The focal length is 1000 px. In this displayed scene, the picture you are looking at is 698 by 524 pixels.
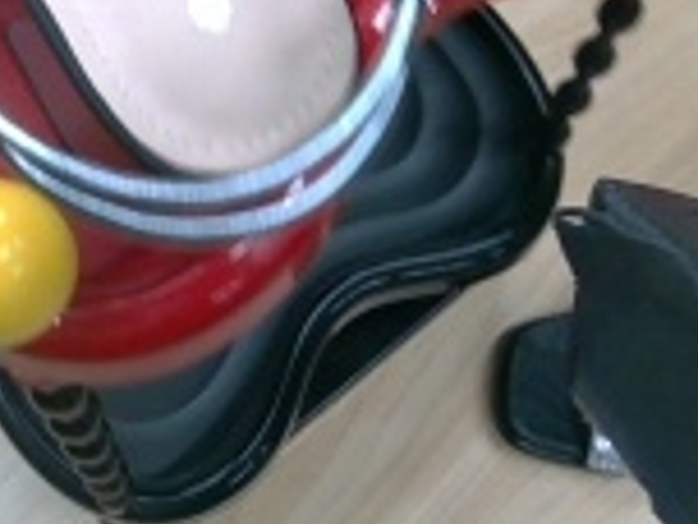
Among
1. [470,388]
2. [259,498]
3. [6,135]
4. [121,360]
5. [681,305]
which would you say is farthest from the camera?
[470,388]

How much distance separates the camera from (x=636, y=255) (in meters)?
0.102

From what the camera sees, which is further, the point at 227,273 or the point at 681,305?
the point at 227,273

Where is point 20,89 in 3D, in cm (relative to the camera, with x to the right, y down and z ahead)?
(-6.2, -3.3, 18.3)

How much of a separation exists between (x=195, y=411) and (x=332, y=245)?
0.092 meters

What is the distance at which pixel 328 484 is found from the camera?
505 mm

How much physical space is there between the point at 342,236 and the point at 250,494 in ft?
0.487

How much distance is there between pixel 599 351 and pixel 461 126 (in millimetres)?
371

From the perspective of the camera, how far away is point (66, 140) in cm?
18.3

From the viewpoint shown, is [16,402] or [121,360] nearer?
[121,360]

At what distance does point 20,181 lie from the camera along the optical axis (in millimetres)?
190

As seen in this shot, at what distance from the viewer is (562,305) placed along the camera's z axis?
559mm

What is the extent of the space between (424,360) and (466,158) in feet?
0.403

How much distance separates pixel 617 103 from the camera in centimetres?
61.7

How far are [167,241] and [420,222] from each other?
266mm

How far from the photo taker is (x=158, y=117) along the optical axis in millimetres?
169

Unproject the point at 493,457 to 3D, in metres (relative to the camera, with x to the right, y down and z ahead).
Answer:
(0.071, 0.099, 0.520)

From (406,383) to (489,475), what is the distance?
6.1 centimetres

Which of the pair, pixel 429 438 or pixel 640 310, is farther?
pixel 429 438

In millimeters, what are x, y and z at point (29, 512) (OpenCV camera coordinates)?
(-160, 126, 481)

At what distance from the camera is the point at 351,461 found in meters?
0.510

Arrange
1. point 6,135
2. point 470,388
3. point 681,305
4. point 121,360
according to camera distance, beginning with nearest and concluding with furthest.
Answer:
1. point 681,305
2. point 6,135
3. point 121,360
4. point 470,388

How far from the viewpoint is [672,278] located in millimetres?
96
